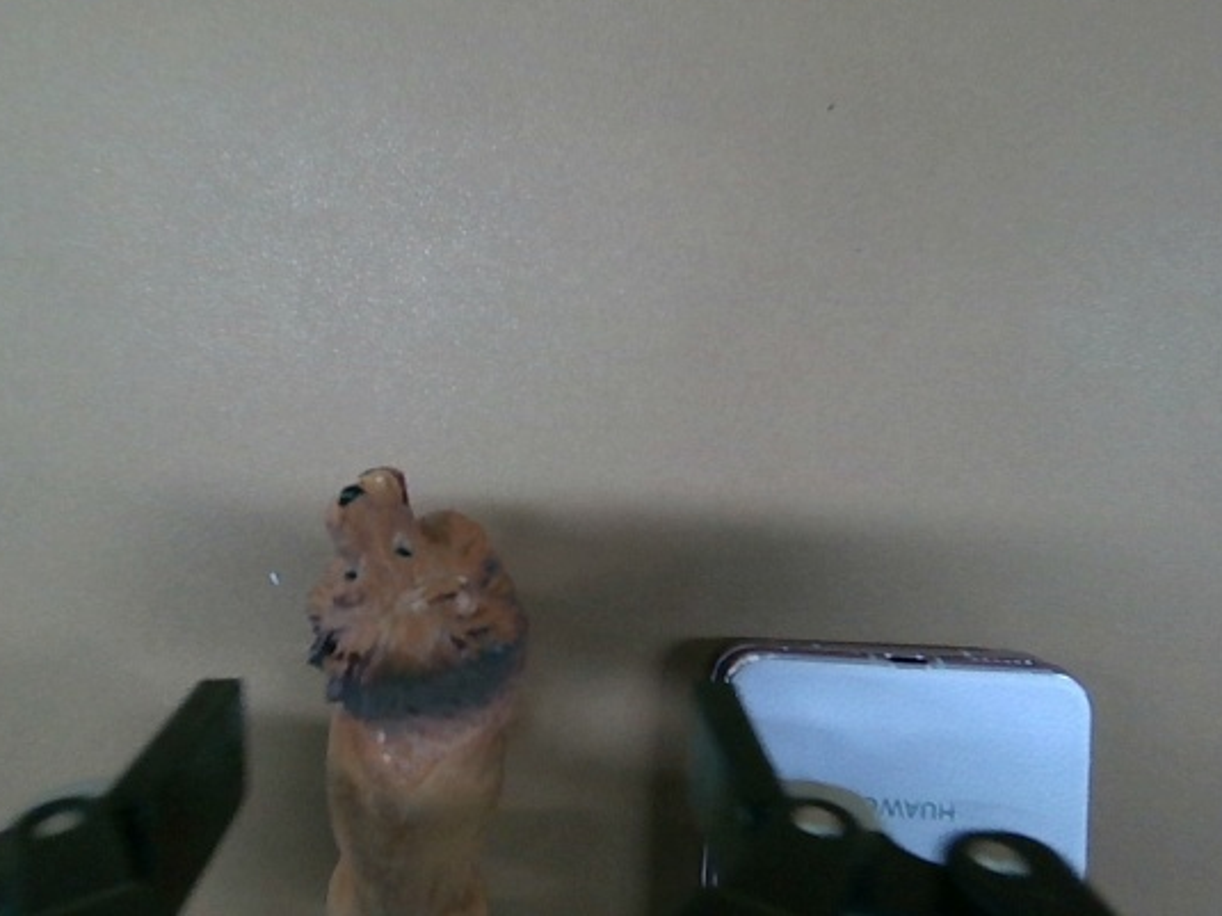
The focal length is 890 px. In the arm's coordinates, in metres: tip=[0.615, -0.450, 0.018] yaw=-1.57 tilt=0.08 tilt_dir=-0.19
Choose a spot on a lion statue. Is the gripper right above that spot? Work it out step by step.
Lion statue: pixel (407, 700)
Where the gripper would land: (467, 712)
Error right in the image: about -0.006 m
Error up in the image: about 0.017 m
Image right, in the arm's axes = (cos(yaw), sin(yaw)) = (cos(-1.57), sin(-1.57)) = (0.001, -1.000)
Image up, in the arm's axes = (-sin(yaw), cos(yaw)) = (1.000, 0.001)
Move = error right * image right + error up * image up = -0.006 * (0.001, -1.000) + 0.017 * (1.000, 0.001) = (0.017, 0.006) m
Goal = tip + move = (0.615, -0.450) + (0.017, 0.006) = (0.632, -0.444) m
Length of the move = sqrt(0.017^2 + 0.006^2) = 0.018 m
Lined up (within 0.02 m)? 0.018 < 0.02, so yes
